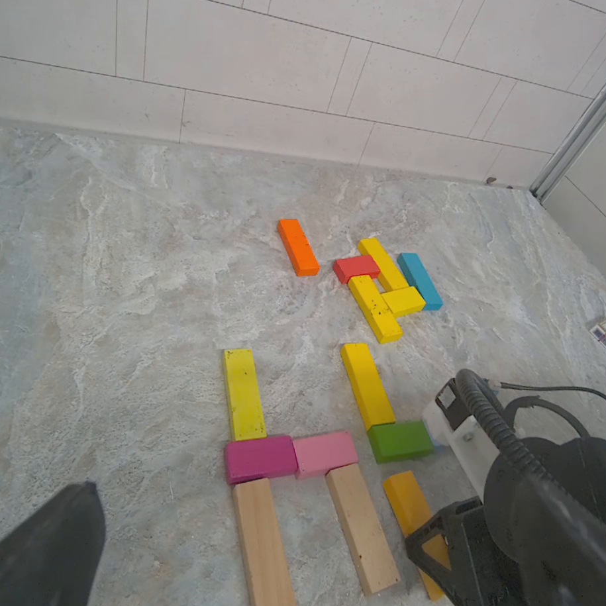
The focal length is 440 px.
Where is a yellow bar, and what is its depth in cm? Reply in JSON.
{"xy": [238, 360], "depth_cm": 43.1}
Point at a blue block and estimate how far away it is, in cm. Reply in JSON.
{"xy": [410, 263], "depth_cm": 61.8}
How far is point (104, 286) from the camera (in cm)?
45.3
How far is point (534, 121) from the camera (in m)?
0.851
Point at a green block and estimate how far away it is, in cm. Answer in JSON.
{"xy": [401, 440], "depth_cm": 43.2}
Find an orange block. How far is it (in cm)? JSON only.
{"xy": [304, 261], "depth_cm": 55.7}
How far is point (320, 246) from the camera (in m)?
0.607
